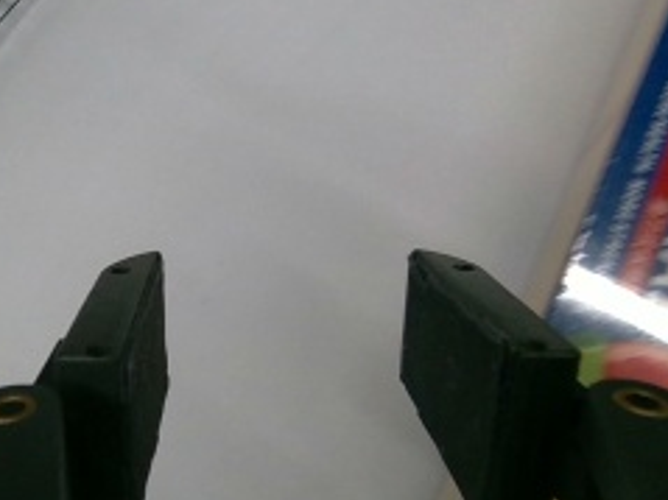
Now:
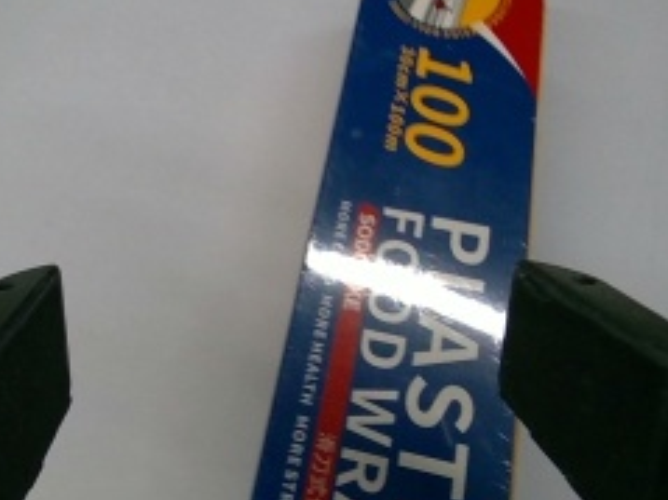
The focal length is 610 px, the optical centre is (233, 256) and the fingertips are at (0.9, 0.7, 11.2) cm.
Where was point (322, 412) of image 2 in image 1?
[658, 181]
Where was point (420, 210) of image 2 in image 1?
out of view
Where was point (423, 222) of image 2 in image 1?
out of view
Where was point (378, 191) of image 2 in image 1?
out of view
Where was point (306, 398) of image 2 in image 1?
[646, 163]
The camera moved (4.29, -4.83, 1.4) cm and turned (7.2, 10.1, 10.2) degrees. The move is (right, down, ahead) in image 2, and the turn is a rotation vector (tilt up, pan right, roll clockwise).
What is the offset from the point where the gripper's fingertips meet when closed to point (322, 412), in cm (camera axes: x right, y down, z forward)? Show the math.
Match in image 1: (658, 181)
Lens distortion: small
Corrected for the turn = (658, 181) rotated by (-7.2, -10.1, -10.2) degrees = (500, 204)
Shift in y = 204 - 412 = -208 px
Pixels from centre = 204 - 256 = -52 px
Depth = (focal length · move down - pixels from centre · move ahead) / shift = (610 · (-4.83) - (-52) · 1.4) / (-208) = (-2946.3 - (-72.8)) / (-208) = -2873.5 / (-208) = 13.8 cm
Right of the camera = (x - centre x) · depth / focal length = (322 - 233) · 13.8 / 610 = 2.0 cm
Down from the camera = (y - centre y) · depth / focal length = (412 - 256) · 13.8 / 610 = 3.5 cm
From the fingertips = (right, down, depth) - fingertips = (2.0, 3.5, 13.8) - (0.9, 0.7, 11.2) = (1.1, 2.8, 2.6) cm
Between the fingers? no
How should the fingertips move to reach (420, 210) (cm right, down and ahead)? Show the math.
Match in image 1: out of view, so can't triangulate
Depth by eye ≈ 15.5 cm
Right of the camera = (x - centre x) · depth / focal length = (420 - 233) · 15.5 / 610 = 4.8 cm
Down from the camera = (y - centre y) · depth / focal length = (210 - 256) · 15.5 / 610 = -1.2 cm
From the fingertips = (right, down, depth) - fingertips = (4.8, -1.2, 15.5) - (0.9, 0.7, 11.2) = (3.9, -1.9, 4.3) cm
Between the fingers? no
